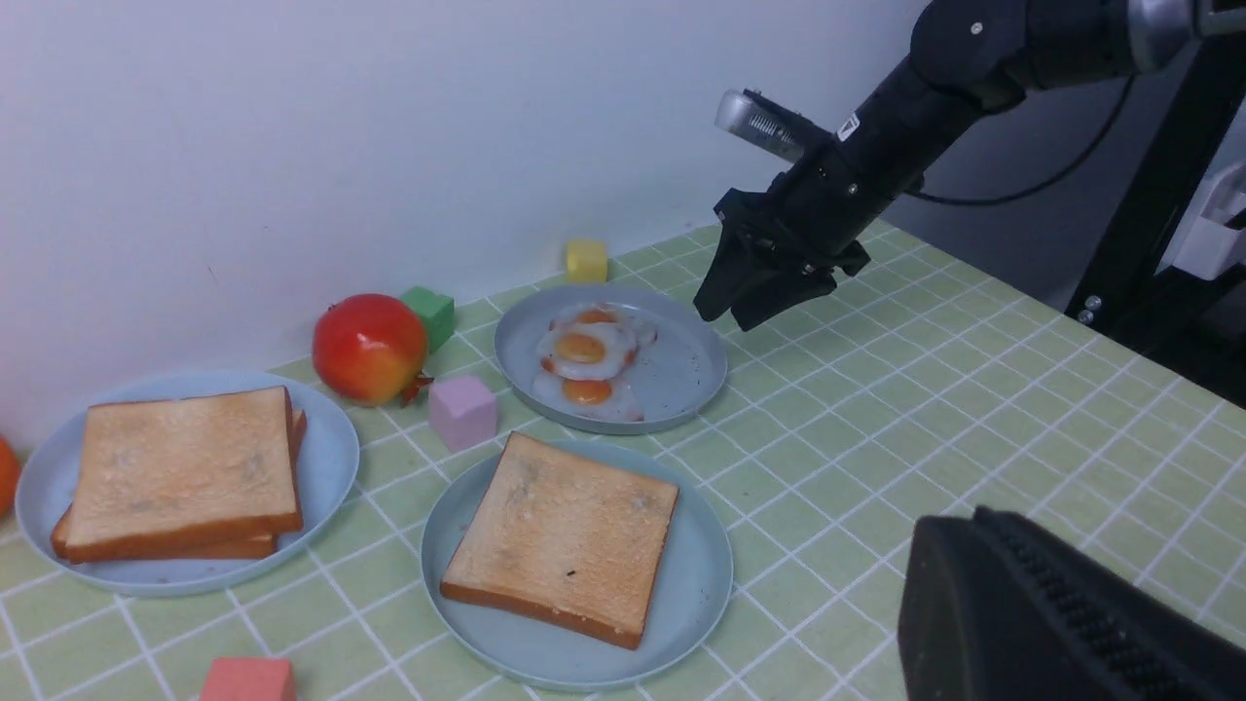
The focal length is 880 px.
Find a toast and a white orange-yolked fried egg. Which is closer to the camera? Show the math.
Toast: pixel (556, 561), depth ≈ 51.9 cm
White orange-yolked fried egg: pixel (599, 400), depth ≈ 69.9 cm
Depths: 51.9 < 69.9
Closer to the camera: toast
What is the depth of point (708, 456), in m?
0.675
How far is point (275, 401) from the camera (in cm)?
58.9
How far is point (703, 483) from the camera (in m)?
0.648
